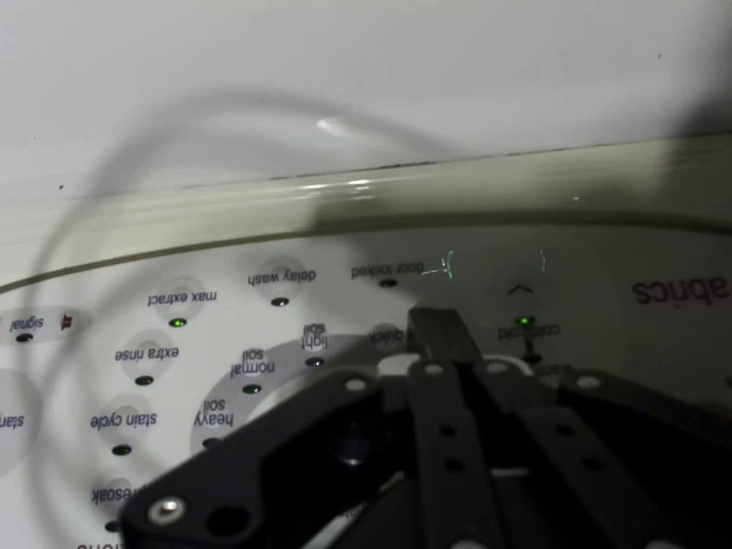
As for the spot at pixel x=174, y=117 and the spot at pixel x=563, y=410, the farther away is the spot at pixel x=174, y=117.
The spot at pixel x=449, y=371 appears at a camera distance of 128 mm.
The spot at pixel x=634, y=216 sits 193 mm from the camera.
